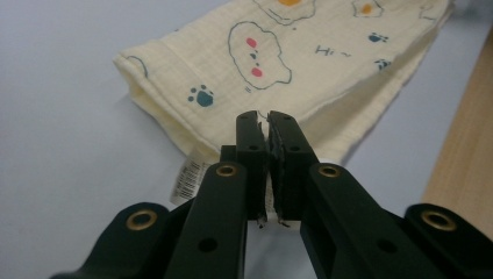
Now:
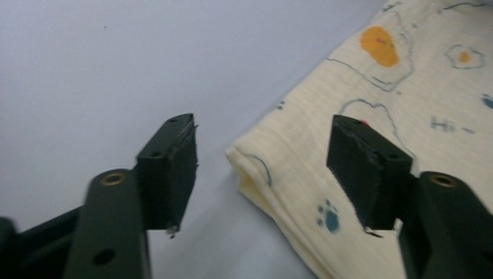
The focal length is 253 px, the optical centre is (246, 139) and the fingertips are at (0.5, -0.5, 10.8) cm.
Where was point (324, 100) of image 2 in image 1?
[219, 19]
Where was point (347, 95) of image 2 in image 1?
[241, 17]
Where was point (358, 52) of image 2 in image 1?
out of view
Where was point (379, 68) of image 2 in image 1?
[277, 3]
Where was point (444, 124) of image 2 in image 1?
[327, 50]
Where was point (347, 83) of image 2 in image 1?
[243, 8]
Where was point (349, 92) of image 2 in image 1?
[244, 15]
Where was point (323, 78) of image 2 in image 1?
[224, 4]
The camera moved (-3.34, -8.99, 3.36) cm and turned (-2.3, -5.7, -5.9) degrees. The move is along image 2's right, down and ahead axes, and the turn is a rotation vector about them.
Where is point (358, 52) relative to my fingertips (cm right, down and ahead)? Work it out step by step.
Match in image 1: out of view, so can't triangulate
Depth ≈ 19.2 cm
Right of the camera = (x − centre x) × depth ÷ focal length = (358 − 246) × 19.2 ÷ 253 = 8.5 cm
Down from the camera = (y − centre y) × depth ÷ focal length = (52 − 139) × 19.2 ÷ 253 = -6.6 cm
Offset = (right, down, depth) − fingertips = (8.5, -6.6, 19.2) − (0.5, -0.5, 10.8) = (8.0, -6.1, 8.4) cm
Between the fingers? no
